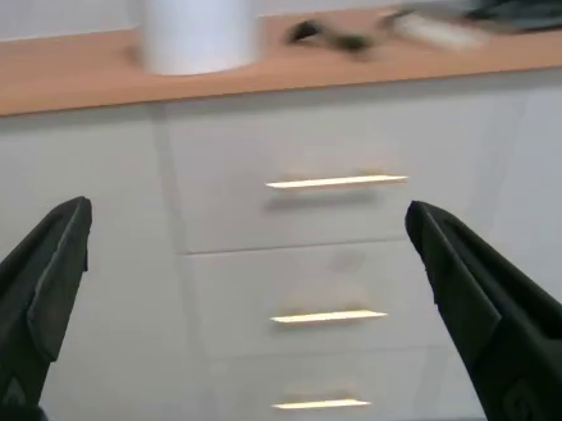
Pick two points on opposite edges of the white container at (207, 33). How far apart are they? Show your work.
Actual size ~ 12.7 cm
Edges: (142, 33), (257, 33)
Size in the image = 257 - 142 = 115 px
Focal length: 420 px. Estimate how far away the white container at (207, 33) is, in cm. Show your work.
Distance = focal length * actual size / size in the image = 420 * 12.7 / 115 = 46.4 cm
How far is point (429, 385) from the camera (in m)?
0.763
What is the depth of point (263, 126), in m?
0.478
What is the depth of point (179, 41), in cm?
44.2
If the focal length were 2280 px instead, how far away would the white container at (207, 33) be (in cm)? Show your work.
Distance = focal length * actual size / size in the image = 2280 * 12.7 / 115 = 251.8 cm
